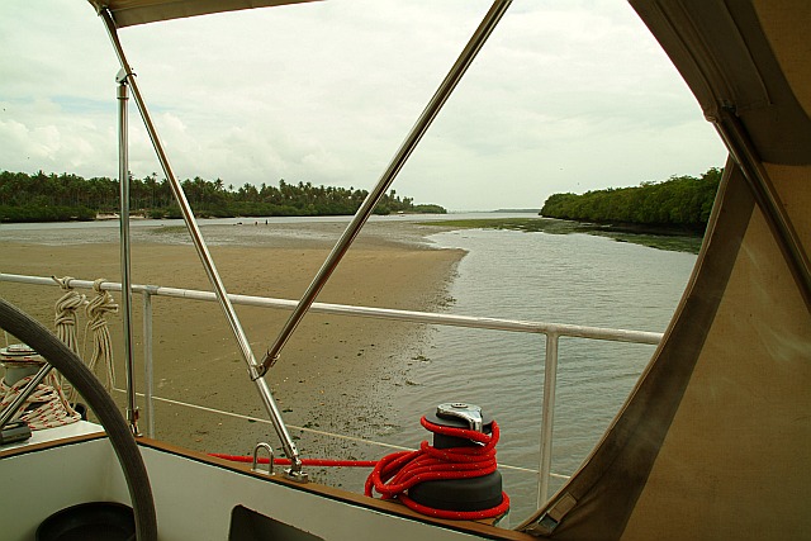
Question: 0.011 m of clearance, enough for the stainless steel frame tube at (x=205, y=260)? Answer yes or no.
Answer: no

